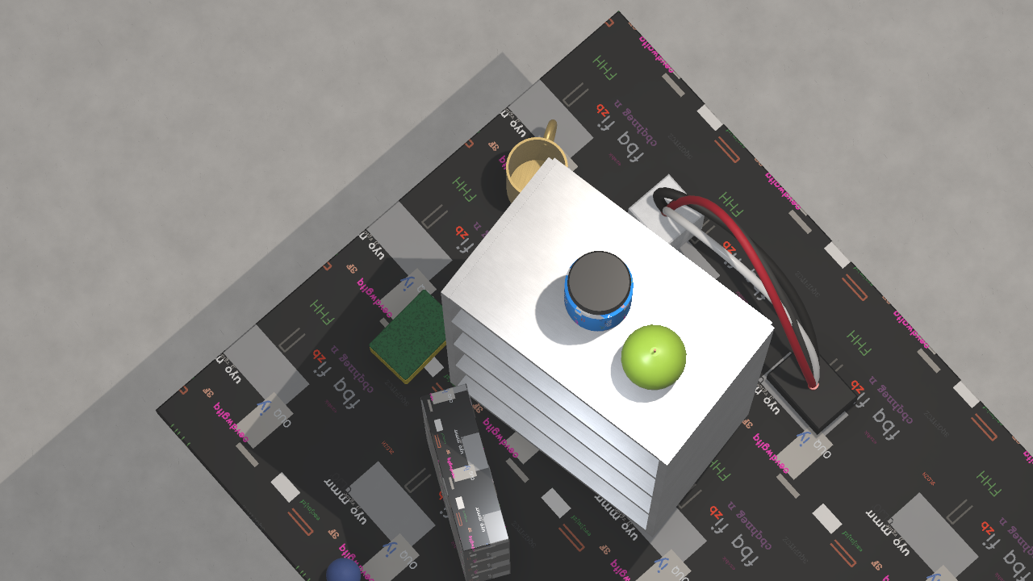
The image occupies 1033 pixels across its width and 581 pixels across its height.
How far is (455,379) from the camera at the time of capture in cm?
501.8

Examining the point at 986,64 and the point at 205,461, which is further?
the point at 986,64

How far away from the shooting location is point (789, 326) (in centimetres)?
486.8

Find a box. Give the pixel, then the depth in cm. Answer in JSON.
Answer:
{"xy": [466, 483], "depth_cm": 473.7}

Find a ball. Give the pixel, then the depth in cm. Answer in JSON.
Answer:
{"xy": [343, 570], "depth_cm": 497.5}

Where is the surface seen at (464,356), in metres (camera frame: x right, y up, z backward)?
(-0.063, -0.080, -4.923)

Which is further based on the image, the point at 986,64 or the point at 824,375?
the point at 986,64

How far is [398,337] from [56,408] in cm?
102.8

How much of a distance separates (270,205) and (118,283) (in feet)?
0.82

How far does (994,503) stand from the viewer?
503.3 cm

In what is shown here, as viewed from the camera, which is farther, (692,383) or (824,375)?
(824,375)

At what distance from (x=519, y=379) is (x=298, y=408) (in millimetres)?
395

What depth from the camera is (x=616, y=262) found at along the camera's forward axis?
14.541ft

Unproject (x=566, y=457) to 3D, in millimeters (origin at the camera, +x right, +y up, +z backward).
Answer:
(62, -207, -5035)

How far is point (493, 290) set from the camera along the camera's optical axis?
4524mm

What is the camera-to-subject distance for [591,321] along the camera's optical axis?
4.46 metres

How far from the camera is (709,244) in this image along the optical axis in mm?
4922

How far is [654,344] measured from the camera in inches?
174.96

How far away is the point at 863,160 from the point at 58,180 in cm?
118.6
